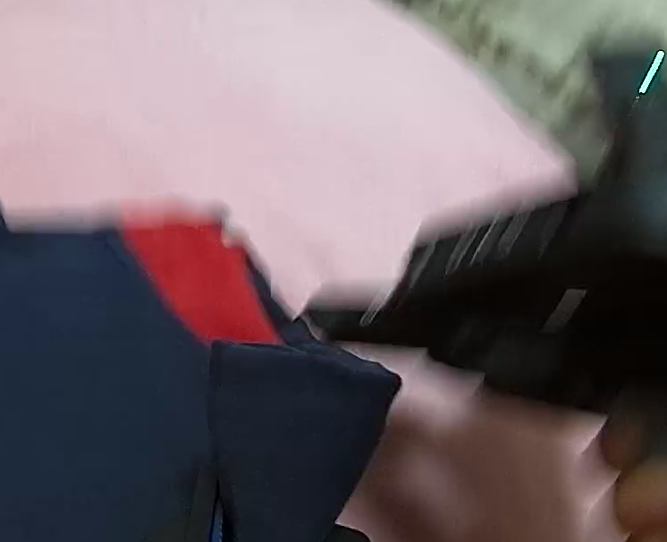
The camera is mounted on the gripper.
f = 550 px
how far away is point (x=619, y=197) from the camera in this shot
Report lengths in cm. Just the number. 9.8
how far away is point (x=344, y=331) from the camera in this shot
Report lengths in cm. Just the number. 17.8
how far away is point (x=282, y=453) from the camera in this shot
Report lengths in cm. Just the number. 8.4
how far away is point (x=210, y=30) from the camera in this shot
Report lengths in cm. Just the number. 47.0
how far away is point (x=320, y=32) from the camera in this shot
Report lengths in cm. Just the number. 55.4
